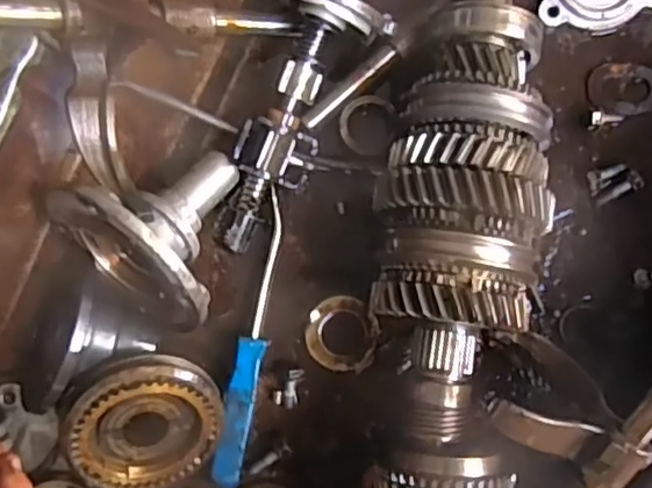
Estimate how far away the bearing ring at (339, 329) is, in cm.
47.4
